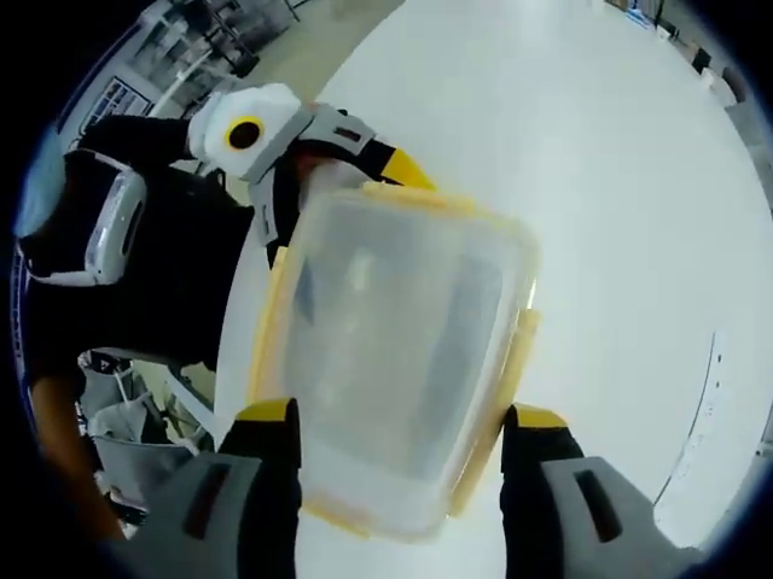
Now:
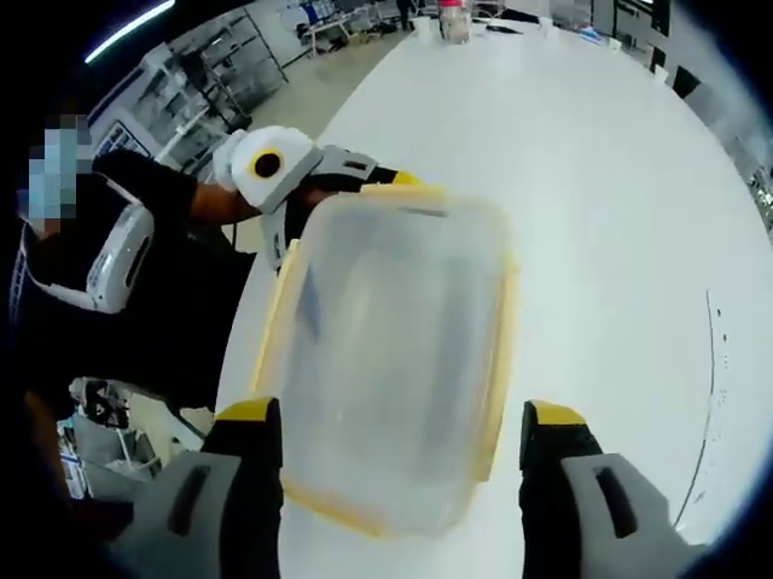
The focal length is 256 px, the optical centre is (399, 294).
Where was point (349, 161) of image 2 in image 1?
[341, 127]
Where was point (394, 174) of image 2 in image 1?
[390, 153]
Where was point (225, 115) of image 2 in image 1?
[230, 56]
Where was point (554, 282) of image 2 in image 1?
[565, 296]
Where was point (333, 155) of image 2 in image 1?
[325, 117]
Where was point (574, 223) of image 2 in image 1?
[599, 228]
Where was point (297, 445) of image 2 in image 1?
hidden
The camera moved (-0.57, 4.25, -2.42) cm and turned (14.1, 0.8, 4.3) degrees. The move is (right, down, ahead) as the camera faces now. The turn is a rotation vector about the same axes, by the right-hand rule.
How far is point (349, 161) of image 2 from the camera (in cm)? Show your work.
Match in image 1: (341, 127)
Lens distortion: too large to triangulate
Depth by eye ≈ 19.8 cm
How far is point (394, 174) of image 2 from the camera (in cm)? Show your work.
Match in image 1: (390, 153)
Lens distortion: too large to triangulate
Depth by eye ≈ 18.6 cm
